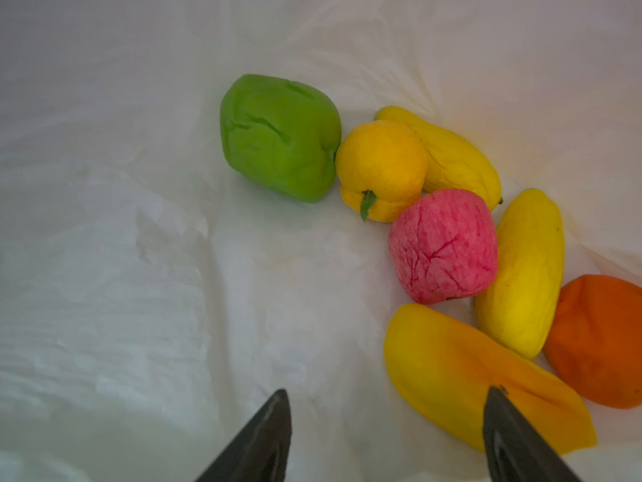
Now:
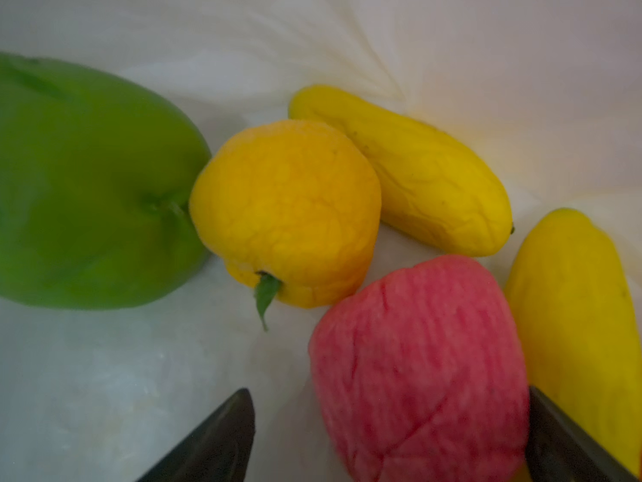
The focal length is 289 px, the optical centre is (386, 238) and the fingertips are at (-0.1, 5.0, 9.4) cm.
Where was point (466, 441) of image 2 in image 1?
[466, 255]
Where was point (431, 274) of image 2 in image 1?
[453, 190]
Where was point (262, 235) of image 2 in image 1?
[378, 166]
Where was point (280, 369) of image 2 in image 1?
[363, 252]
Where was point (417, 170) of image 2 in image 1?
[448, 155]
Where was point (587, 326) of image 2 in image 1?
[534, 238]
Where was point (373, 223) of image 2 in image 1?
[423, 174]
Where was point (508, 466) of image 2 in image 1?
[484, 273]
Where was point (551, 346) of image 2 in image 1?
[513, 245]
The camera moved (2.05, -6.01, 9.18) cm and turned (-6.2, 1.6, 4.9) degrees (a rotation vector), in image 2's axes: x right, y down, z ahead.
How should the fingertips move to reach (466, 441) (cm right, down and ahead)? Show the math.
In image 1: (466, 255)
Lens distortion: small
Corrected for the turn = (466, 255) rotated by (6.2, -1.6, -4.9) degrees = (457, 217)
Parallax in y = 217 - 441 = -224 px
Pixels from centre = 217 - 238 = -21 px
Depth = (focal length * move down - pixels from centre * move ahead) / parallax = (289 * (-6.01) - (-21) * 9.18) / (-224) = (-1736.89 - (-192.78)) / (-224) = -1544.11 / (-224) = 6.9 cm
Right of the camera: about 1.9 cm
Down from the camera: about 4.5 cm
Offset = (right, down, depth) - fingertips = (1.9, 4.5, 6.9) - (-0.1, 5.0, 9.4) = (2.0, -0.5, -2.5) cm
Between the fingers? maybe
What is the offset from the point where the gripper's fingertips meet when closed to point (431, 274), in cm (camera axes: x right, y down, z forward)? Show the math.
In image 1: (453, 190)
Lens distortion: small
Corrected for the turn = (453, 190) rotated by (6.2, -1.6, -4.9) degrees = (440, 152)
Parallax in y = 152 - 274 = -122 px
Pixels from centre = 152 - 238 = -86 px
Depth = (focal length * move down - pixels from centre * move ahead) / parallax = (289 * (-6.01) - (-86) * 9.18) / (-122) = (-1736.89 - (-789.48)) / (-122) = -947.41 / (-122) = 7.8 cm
Right of the camera = (x - centre x) * depth / focal length = (431 - 386) * 7.8 / 289 = 1.2 cm
Down from the camera = (y - centre y) * depth / focal length = (274 - 238) * 7.8 / 289 = 1.0 cm
Offset = (right, down, depth) - fingertips = (1.2, 1.0, 7.8) - (-0.1, 5.0, 9.4) = (1.3, -4.0, -1.6) cm
Between the fingers? no
